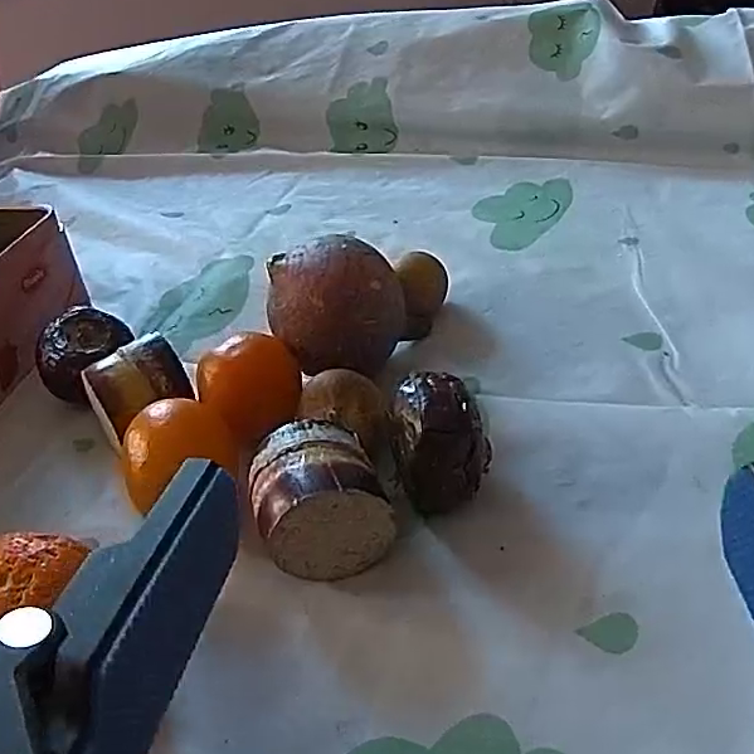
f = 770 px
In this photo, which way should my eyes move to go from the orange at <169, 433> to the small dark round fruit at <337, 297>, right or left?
right
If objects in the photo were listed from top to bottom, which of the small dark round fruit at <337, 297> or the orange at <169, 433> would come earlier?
the small dark round fruit
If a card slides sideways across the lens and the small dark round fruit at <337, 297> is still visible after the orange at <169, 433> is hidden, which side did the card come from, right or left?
left
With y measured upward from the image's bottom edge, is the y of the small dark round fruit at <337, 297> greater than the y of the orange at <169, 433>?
yes
